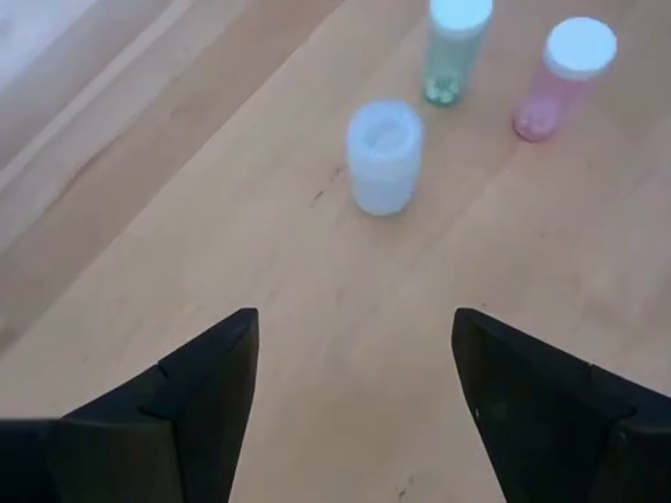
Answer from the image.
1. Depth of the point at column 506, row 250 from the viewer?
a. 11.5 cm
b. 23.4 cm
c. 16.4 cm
b
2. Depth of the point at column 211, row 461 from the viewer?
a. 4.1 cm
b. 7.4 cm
b
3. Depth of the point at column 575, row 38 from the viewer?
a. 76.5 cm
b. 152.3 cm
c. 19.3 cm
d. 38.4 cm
c
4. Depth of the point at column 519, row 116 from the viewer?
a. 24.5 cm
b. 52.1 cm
a
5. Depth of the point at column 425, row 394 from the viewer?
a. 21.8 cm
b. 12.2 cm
a
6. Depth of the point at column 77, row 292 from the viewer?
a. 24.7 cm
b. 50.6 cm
a
